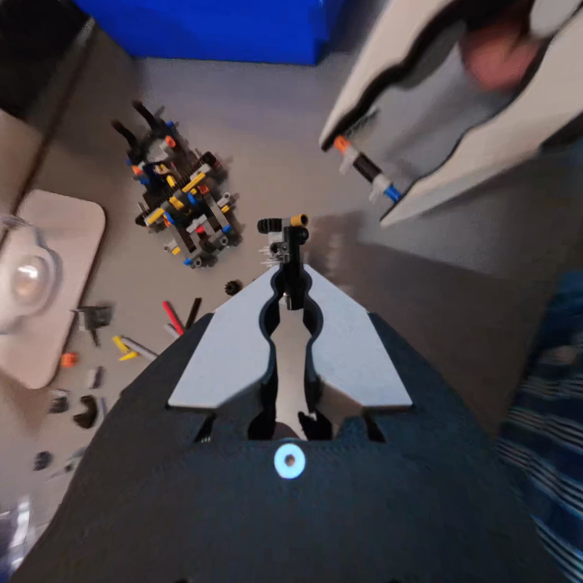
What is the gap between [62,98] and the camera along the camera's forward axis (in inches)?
13.74

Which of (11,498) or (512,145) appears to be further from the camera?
(11,498)

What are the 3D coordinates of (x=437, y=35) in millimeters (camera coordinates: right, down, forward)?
(62, -109, 104)

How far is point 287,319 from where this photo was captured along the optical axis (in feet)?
0.676

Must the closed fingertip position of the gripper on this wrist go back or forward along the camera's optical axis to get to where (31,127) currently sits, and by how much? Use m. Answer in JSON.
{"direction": "forward", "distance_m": 0.210}

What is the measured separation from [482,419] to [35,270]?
46.4cm

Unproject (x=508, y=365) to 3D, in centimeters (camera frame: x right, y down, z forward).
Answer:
(14.0, 4.8, 15.7)

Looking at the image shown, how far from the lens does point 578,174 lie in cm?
16.2

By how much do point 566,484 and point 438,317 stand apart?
0.095 m

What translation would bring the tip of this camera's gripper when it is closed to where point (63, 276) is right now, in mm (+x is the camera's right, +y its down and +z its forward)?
(-271, -2, 139)

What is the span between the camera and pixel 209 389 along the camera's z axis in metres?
0.067

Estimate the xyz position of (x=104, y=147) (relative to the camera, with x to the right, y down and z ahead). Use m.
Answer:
(-0.235, -0.181, 0.307)

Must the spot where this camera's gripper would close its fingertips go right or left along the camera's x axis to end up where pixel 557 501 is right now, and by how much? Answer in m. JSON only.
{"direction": "right", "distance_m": 0.117}

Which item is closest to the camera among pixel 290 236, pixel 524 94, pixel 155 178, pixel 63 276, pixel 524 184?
pixel 524 94

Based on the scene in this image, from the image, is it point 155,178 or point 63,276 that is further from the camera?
point 63,276

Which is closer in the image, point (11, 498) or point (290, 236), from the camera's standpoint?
point (290, 236)

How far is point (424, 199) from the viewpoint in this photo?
11.6 cm

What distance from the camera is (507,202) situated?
0.563 ft

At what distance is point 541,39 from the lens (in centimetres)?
11.1

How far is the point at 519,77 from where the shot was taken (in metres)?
0.121

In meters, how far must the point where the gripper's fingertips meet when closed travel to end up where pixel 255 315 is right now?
0.065

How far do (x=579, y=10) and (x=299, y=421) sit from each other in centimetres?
23.8

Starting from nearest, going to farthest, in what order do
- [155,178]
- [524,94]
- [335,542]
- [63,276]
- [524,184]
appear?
[335,542] → [524,94] → [524,184] → [155,178] → [63,276]

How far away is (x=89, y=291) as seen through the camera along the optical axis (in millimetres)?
280

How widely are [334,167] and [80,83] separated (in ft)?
1.319

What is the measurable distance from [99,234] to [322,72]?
294 millimetres

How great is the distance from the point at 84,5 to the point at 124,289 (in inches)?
11.93
